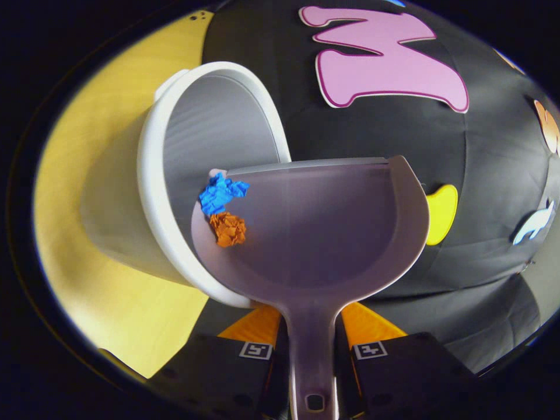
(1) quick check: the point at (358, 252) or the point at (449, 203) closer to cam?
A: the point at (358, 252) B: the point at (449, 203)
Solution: A: the point at (358, 252)
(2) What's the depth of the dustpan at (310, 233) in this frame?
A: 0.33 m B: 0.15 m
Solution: B: 0.15 m
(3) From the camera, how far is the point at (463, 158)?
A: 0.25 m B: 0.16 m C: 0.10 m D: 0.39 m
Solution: A: 0.25 m
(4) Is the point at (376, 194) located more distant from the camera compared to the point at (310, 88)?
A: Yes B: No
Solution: B: No
